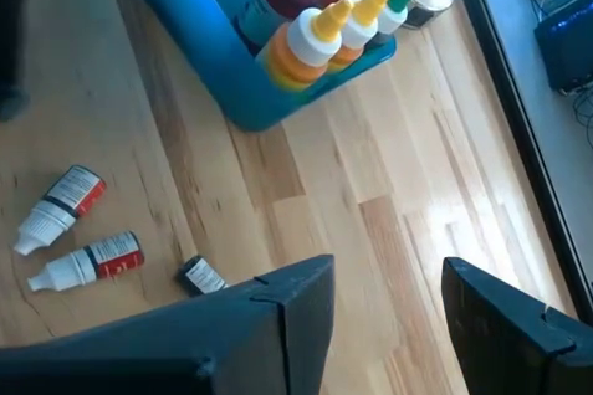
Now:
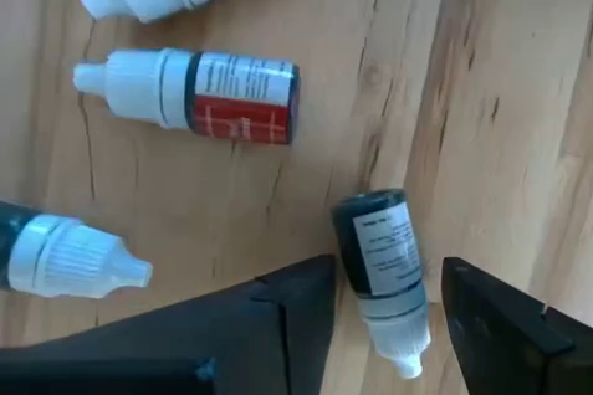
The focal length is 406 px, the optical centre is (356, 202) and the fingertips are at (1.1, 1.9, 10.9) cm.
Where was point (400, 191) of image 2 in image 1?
[198, 254]
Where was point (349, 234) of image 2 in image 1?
[187, 280]
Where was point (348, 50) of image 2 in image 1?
[143, 212]
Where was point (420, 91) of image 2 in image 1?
[183, 213]
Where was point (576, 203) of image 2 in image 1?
[271, 223]
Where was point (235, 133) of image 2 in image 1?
[120, 270]
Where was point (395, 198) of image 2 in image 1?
[197, 257]
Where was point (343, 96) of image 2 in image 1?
[152, 232]
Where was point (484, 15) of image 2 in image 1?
[193, 170]
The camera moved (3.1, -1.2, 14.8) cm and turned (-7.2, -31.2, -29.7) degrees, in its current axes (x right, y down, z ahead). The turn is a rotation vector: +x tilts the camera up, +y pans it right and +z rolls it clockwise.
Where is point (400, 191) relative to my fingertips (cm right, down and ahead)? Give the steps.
Same point in image 1: (198, 254)
Lens distortion: small, but there's too little parallax to triangulate reliably
Estimated depth ~ 10.0 cm
Right of the camera = (x - centre x) * depth / focal length = (400 - 356) * 10.0 / 406 = 1.1 cm
Down from the camera = (y - centre y) * depth / focal length = (191 - 202) * 10.0 / 406 = -0.3 cm
From the fingertips = (right, down, depth) - fingertips = (1.1, -0.3, 10.0) - (1.1, 1.9, 10.9) = (0.0, -2.2, -0.9) cm
Between the fingers? no
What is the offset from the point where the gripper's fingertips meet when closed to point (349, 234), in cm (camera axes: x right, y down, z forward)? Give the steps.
Same point in image 1: (187, 280)
Lens distortion: small
Corrected for the turn = (187, 280) rotated by (7.2, 31.2, 29.7) degrees = (407, 194)
Parallax in x = 407 - 349 = 58 px
Pixels from centre = 407 - 356 = 51 px
Depth = (focal length * move right - pixels from centre * move ahead) / parallax = (406 * 3.1 - 51 * 14.8) / 58 = (1258.6 - 754.8) / 58 = 503.8 / 58 = 8.7 cm
Right of the camera = (x - centre x) * depth / focal length = (349 - 356) * 8.7 / 406 = -0.1 cm
Down from the camera = (y - centre y) * depth / focal length = (234 - 202) * 8.7 / 406 = 0.7 cm
From the fingertips = (right, down, depth) - fingertips = (-0.1, 0.7, 8.7) - (1.1, 1.9, 10.9) = (-1.2, -1.2, -2.2) cm
Between the fingers? no
